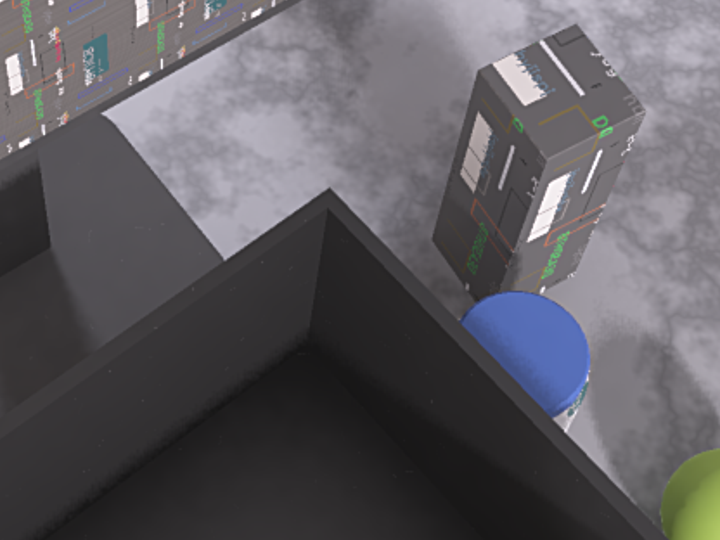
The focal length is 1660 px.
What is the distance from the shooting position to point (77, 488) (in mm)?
909

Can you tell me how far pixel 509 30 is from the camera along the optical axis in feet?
3.73

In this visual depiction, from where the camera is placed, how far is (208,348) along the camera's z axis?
89.1 cm

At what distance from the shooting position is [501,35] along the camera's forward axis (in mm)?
1135

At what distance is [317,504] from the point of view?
0.96 metres

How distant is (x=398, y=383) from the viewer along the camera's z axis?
92.3cm

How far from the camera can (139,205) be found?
40.70 inches

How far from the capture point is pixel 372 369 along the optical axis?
942 millimetres

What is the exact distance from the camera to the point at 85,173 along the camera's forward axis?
1.04 meters
